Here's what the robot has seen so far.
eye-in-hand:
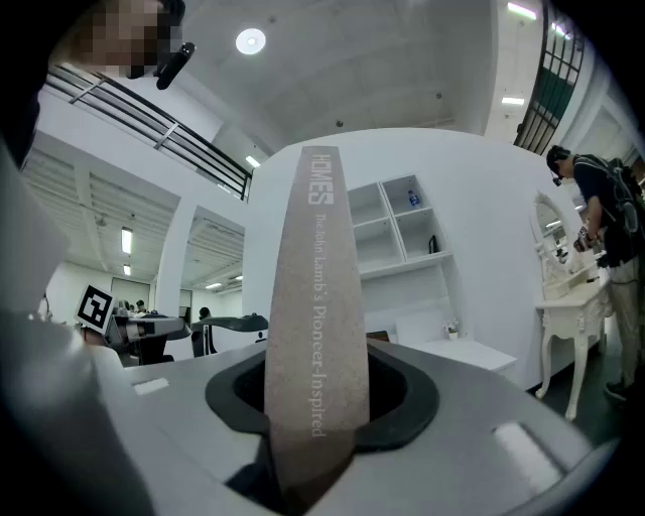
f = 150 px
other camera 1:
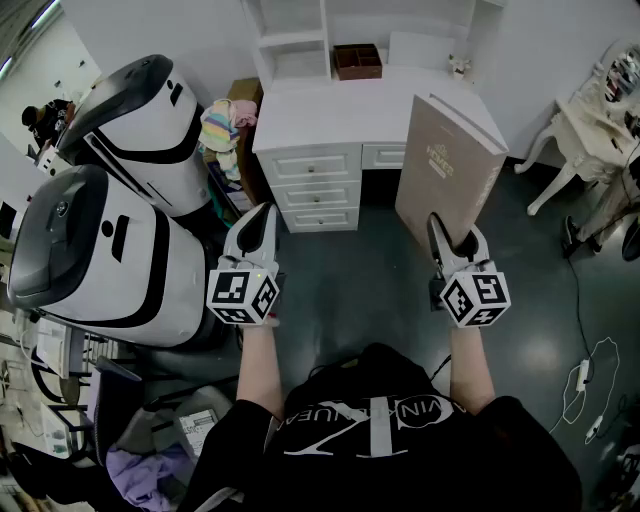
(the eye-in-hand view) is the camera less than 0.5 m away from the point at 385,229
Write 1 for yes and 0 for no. 0
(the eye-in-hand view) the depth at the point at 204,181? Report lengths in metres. 1.52 m
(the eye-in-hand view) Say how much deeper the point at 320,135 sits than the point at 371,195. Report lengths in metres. 2.47 m
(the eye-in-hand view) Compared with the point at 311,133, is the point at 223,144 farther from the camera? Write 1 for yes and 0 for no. 0
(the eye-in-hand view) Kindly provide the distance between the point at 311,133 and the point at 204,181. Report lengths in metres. 3.52 m
